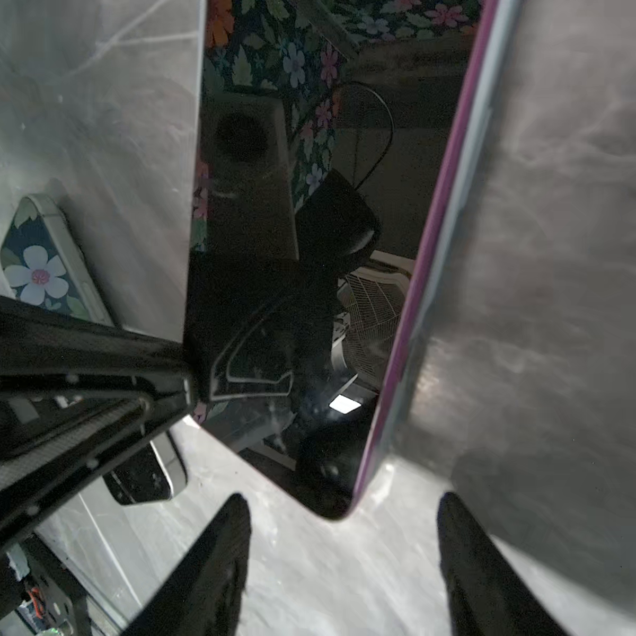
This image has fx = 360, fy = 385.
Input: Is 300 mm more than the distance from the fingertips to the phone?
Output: yes
